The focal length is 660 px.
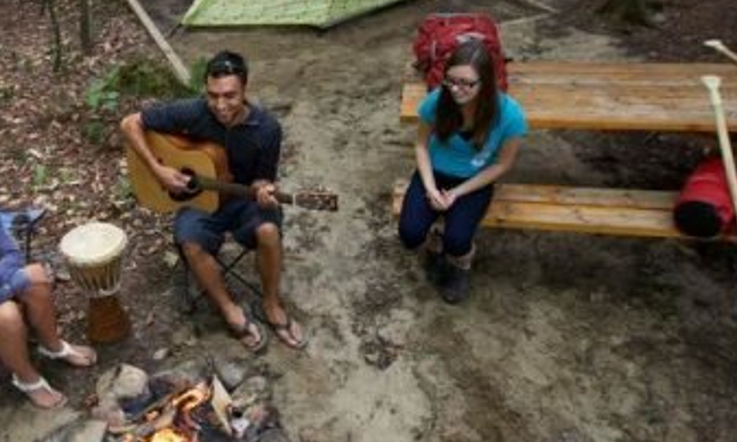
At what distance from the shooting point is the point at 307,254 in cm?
407

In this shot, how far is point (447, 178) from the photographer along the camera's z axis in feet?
12.0

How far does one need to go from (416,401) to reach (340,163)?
7.13 feet

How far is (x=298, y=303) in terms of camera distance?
3732 millimetres

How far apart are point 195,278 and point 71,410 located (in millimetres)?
938

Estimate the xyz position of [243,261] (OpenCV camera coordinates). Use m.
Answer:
(-0.77, 0.25, 4.02)

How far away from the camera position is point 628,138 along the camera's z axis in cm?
510

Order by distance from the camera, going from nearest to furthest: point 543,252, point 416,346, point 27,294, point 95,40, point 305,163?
point 27,294 < point 416,346 < point 543,252 < point 305,163 < point 95,40

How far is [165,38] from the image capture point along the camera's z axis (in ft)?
23.0

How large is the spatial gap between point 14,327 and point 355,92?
12.5 ft

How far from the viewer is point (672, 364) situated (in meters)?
3.47

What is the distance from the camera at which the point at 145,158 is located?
3.23m

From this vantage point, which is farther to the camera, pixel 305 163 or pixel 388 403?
pixel 305 163

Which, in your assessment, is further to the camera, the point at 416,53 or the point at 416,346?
the point at 416,53

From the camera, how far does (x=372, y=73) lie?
6.23 m

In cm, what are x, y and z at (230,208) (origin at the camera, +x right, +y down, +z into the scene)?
(-72, -6, 334)

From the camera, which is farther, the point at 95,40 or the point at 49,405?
the point at 95,40

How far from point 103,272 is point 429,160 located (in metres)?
1.77

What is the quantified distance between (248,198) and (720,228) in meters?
2.32

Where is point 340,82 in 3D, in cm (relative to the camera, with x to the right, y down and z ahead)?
(-28, -130, 609)

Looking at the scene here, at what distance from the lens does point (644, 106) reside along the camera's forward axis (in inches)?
150

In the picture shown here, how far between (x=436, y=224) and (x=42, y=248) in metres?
2.45

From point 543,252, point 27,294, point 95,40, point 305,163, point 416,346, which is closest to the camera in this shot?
point 27,294
